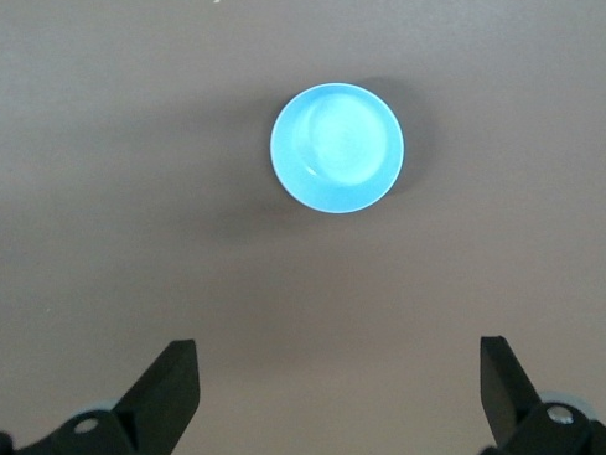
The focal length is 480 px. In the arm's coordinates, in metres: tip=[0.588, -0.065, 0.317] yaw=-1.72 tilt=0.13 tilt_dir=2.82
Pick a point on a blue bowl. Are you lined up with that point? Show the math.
Blue bowl: pixel (336, 148)
Going straight down, the gripper lands at: (363, 152)
Offset right in the image: about -0.027 m
Offset up in the image: about 0.005 m
Image right, in the arm's axes = (cos(yaw), sin(yaw)) = (cos(-1.72), sin(-1.72)) = (-0.149, -0.989)
Image up, in the arm's axes = (-sin(yaw), cos(yaw)) = (0.989, -0.149)
Move = offset right * image right + offset up * image up = -0.027 * (-0.149, -0.989) + 0.005 * (0.989, -0.149) = (0.009, 0.026) m
Goal = tip + move = (0.588, -0.065) + (0.009, 0.026) = (0.597, -0.039) m
Length of the move = sqrt(0.009^2 + 0.026^2) = 0.028 m
Lined up (within 0.02 m)? 0.028 >= 0.02, so no
